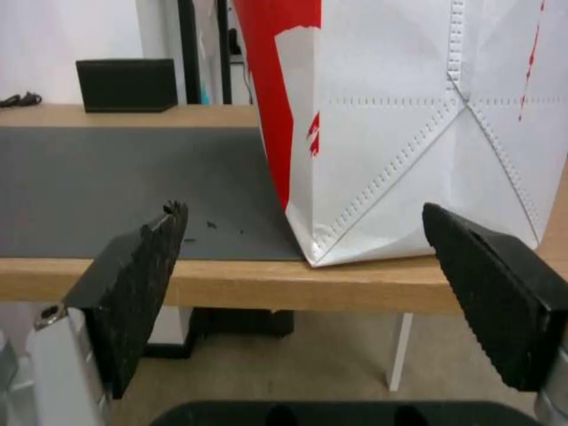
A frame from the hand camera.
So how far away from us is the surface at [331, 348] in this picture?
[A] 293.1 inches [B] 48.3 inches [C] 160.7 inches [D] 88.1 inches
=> [B]
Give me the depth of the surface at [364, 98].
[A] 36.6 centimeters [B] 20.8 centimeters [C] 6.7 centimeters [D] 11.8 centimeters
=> [B]
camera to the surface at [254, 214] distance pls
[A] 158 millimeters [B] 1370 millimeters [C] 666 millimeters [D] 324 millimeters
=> [D]
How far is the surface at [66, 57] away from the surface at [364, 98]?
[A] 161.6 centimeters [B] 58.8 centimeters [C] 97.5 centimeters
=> [C]
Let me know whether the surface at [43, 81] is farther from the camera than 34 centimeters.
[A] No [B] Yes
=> [B]
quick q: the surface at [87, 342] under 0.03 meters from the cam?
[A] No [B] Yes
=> [A]
